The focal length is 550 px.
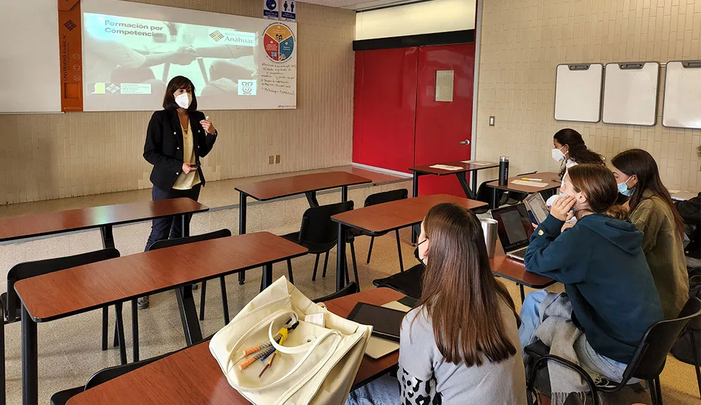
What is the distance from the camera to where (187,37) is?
651 cm

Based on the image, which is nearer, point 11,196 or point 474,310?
point 474,310

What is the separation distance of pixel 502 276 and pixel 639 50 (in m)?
3.69

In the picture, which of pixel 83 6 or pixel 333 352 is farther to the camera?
pixel 83 6

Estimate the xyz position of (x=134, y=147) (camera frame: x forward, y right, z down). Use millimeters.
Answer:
(6305, -2485, -638)

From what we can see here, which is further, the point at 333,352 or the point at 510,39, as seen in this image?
the point at 510,39

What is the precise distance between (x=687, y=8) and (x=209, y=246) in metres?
4.44

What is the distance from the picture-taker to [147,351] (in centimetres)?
308

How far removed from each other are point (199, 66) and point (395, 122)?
2.74 m

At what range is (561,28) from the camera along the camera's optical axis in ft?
18.1

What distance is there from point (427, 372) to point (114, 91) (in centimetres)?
564

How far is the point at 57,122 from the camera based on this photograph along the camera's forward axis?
5.73 metres

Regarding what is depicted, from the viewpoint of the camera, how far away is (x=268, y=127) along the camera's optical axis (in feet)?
24.4

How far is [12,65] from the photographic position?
534 centimetres

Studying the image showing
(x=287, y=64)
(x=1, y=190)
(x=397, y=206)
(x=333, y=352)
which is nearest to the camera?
(x=333, y=352)

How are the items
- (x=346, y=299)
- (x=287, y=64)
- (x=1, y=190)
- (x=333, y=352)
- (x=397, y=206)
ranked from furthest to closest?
(x=287, y=64)
(x=1, y=190)
(x=397, y=206)
(x=346, y=299)
(x=333, y=352)

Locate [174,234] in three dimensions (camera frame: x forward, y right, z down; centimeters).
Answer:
(390, -126, 23)

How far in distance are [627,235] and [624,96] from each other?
368 cm

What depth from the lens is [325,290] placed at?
4102 mm

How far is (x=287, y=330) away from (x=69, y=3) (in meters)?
5.45

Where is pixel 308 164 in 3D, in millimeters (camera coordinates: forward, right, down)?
(7980, -619, -552)

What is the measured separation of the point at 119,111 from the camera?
6113mm

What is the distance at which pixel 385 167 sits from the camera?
26.2ft
